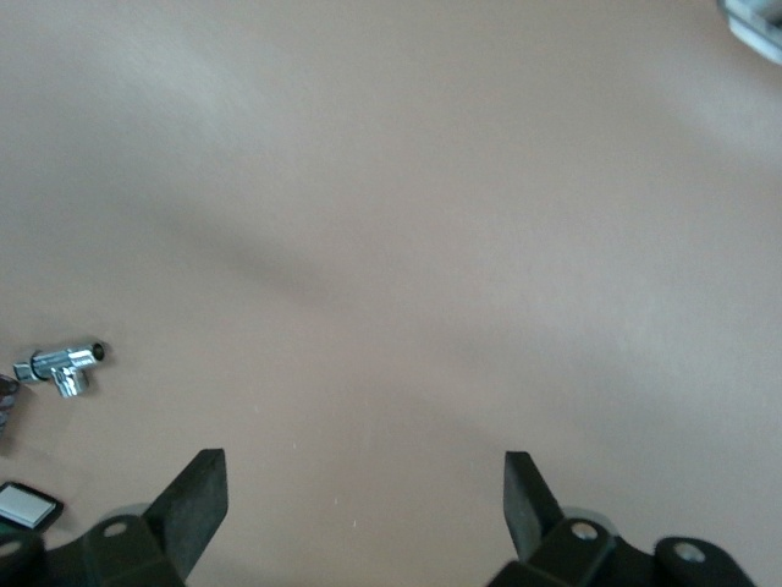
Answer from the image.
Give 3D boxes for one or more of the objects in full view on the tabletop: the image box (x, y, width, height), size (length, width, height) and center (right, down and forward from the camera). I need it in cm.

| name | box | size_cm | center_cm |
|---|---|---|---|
| chrome metal pipe fitting | [13, 341, 92, 56] | [6.2, 3.7, 2.0] | [-24.9, 5.9, 36.3] |

